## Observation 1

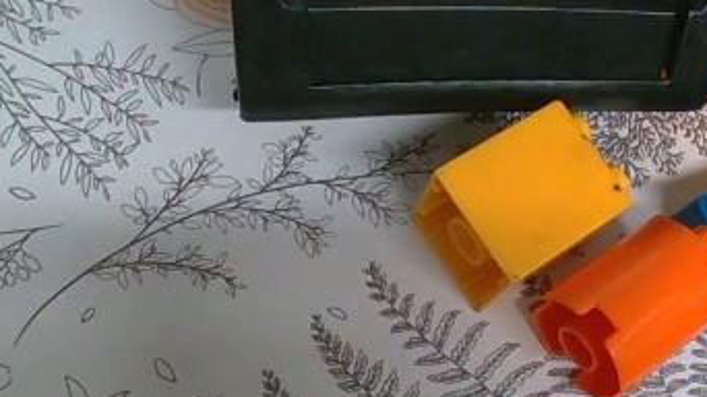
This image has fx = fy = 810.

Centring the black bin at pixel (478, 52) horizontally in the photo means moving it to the left.
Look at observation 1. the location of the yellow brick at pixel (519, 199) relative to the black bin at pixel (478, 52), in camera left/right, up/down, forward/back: 0.01 m to the right, 0.03 m down and 0.00 m back
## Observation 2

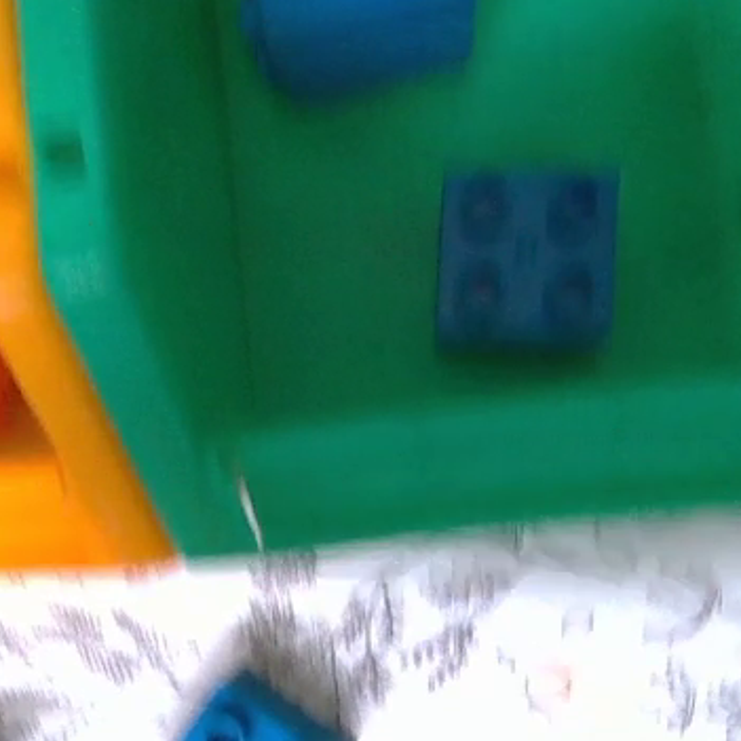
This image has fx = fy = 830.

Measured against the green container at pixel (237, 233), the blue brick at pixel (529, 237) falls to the right in the image.
